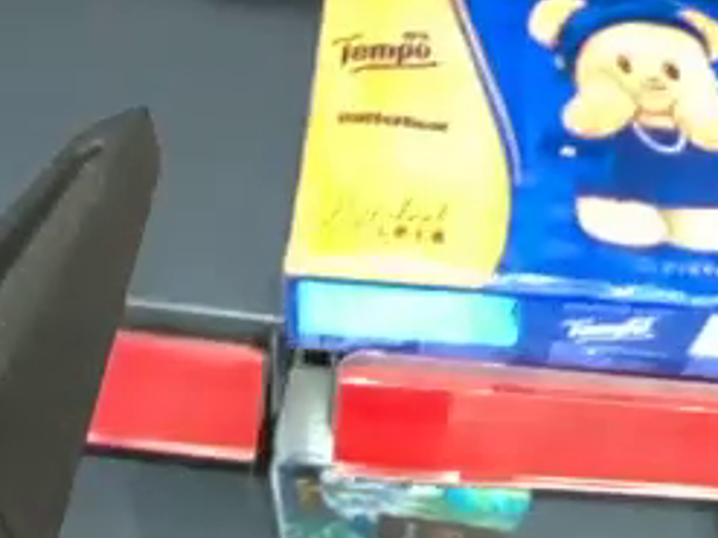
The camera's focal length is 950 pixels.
The blue tissue box near 579,132 is at a depth of 270 millimetres.
The estimated distance from point 53,88 to the blue tissue box near 579,132 is 179 millimetres.
Weighing point 553,271 against point 242,126 for camera distance, the nearer is point 553,271.
The image puts point 245,303 at a depth of 293 millimetres.
Point 53,88 has a depth from the camera of 331 millimetres.
By my estimate, point 236,15 is 353 millimetres from the camera.
In the comparison between point 361,74 and point 39,423, the closer to the camera is point 39,423.
